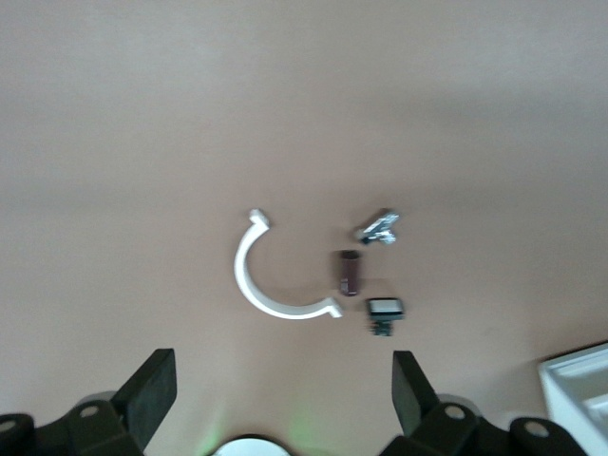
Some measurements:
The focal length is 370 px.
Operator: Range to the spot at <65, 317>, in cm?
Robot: 57.6
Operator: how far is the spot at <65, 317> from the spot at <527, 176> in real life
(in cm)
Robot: 71.2
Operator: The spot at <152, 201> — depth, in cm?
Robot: 50.0
